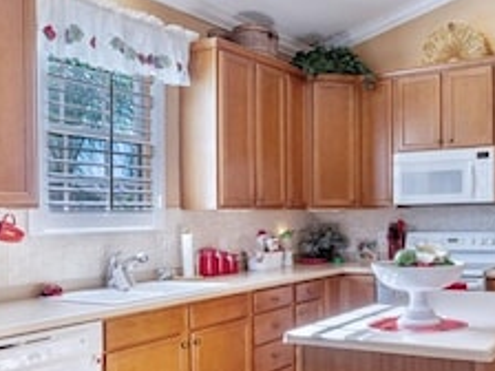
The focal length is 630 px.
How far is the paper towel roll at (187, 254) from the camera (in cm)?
414.8
